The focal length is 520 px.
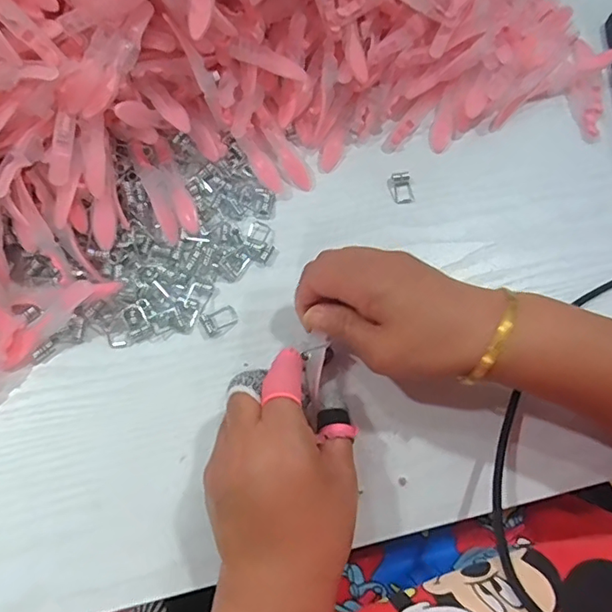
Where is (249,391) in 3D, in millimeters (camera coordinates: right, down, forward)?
(-29, 44, 271)

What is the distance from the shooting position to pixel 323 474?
25.0 cm

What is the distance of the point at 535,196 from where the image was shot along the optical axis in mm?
388

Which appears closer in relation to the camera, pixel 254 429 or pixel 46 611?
pixel 254 429

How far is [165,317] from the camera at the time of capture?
34.1 centimetres

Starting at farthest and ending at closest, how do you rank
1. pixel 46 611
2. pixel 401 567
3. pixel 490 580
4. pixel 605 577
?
pixel 401 567
pixel 46 611
pixel 490 580
pixel 605 577

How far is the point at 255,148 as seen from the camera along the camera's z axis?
0.368 meters

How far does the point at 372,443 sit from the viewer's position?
1.053 ft

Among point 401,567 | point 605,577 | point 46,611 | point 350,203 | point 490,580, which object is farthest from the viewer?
point 350,203

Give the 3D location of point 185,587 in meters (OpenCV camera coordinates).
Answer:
(-0.066, 0.155, 0.292)

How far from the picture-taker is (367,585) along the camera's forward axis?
0.323 metres

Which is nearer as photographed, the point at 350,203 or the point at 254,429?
the point at 254,429

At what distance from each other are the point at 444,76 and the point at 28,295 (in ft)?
1.098

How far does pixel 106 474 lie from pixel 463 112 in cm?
35.0

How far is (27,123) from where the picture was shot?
0.308 meters

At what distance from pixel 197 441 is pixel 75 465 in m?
0.070

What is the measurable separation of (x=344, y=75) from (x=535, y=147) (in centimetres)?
16.1

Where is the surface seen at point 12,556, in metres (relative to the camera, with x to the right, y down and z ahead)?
(-0.162, 0.139, 0.296)

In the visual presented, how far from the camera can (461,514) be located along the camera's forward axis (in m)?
0.311

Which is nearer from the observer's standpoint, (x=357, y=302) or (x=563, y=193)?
(x=357, y=302)

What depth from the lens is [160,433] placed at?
318 millimetres

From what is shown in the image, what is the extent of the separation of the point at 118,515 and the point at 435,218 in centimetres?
28.1

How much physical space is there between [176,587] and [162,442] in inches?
3.10
